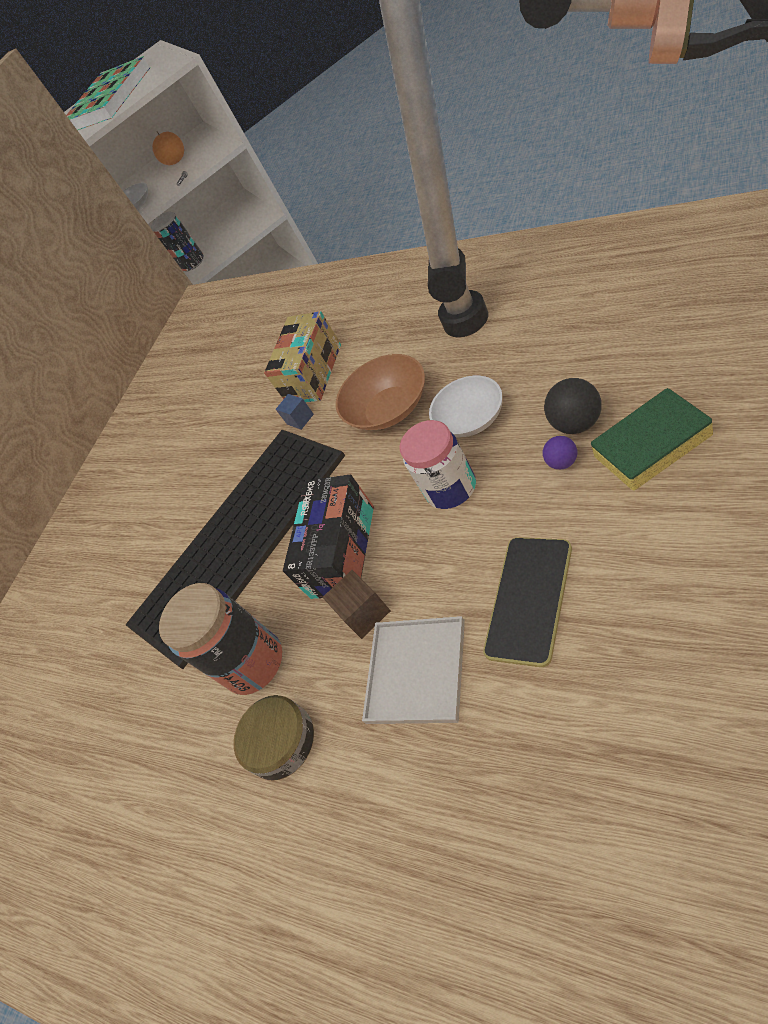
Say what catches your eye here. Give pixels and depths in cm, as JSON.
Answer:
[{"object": "block", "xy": [356, 604], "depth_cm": 80.8}]

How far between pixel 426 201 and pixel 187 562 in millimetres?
570

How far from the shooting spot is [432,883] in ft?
2.16

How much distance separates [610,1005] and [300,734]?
0.36 m

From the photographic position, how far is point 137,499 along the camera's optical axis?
3.781 feet

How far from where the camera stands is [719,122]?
212.9cm

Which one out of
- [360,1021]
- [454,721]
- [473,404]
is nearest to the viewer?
[360,1021]

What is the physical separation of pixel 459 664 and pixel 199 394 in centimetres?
72.7

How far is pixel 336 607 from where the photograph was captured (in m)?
0.82

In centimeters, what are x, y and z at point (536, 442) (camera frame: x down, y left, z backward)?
(-8.6, -18.9, -89.7)

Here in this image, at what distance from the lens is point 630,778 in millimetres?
643

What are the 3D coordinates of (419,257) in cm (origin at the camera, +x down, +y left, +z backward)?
(-42.9, -6.0, -121.7)

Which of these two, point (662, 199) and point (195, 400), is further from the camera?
point (662, 199)

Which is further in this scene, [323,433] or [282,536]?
[323,433]

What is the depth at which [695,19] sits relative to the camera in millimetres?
2490

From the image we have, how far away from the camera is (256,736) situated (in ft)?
2.55

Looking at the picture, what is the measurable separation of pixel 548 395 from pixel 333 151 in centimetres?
259.7

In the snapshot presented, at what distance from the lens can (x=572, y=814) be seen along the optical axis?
645 millimetres
